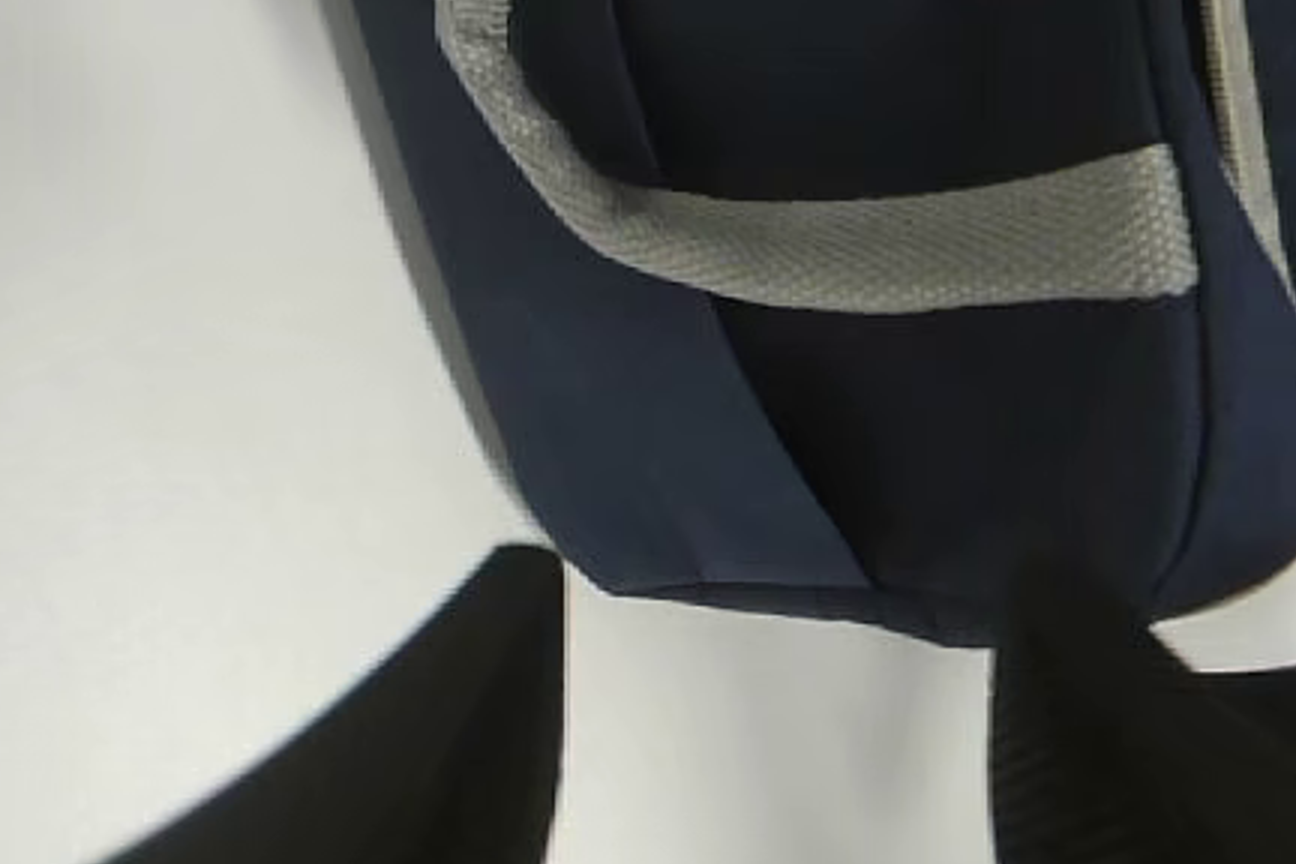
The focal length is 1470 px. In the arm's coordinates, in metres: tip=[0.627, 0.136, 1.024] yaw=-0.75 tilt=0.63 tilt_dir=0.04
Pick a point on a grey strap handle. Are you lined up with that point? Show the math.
Grey strap handle: pixel (1084, 232)
Going straight down, the gripper lands at: (303, 512)
Offset right in the picture ≈ 0.069 m
Offset up in the picture ≈ 0.048 m
Picture right, in the arm's axes = (cos(yaw), sin(yaw)) = (cos(-0.75), sin(-0.75)) = (0.732, -0.682)
Picture up, in the arm's axes = (-sin(yaw), cos(yaw)) = (0.682, 0.732)
Move = offset right · picture right + offset up · picture up = 0.069 · (0.732, -0.682) + 0.048 · (0.682, 0.732) = (0.083, -0.012) m
Target = tip + move = (0.627, 0.136) + (0.083, -0.012) = (0.710, 0.124) m
Length of the move = √(0.083² + (-0.012)²) = 0.084 m
Lined up (within 0.02 m)? 0.084 ≥ 0.02, so no
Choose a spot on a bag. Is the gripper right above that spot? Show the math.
Bag: pixel (970, 106)
Going straight down, the gripper lands at: (303, 512)
Offset right in the picture ≈ 0.063 m
Offset up in the picture ≈ 0.067 m
Picture right, in the arm's axes = (cos(yaw), sin(yaw)) = (cos(-0.75), sin(-0.75)) = (0.732, -0.682)
Picture up, in the arm's axes = (-sin(yaw), cos(yaw)) = (0.682, 0.732)
Move = offset right · picture right + offset up · picture up = 0.063 · (0.732, -0.682) + 0.067 · (0.682, 0.732) = (0.092, 0.006) m
Target = tip + move = (0.627, 0.136) + (0.092, 0.006) = (0.719, 0.142) m
Length of the move = √(0.092² + 0.006²) = 0.092 m
Lined up (within 0.02 m)? 0.092 ≥ 0.02, so no
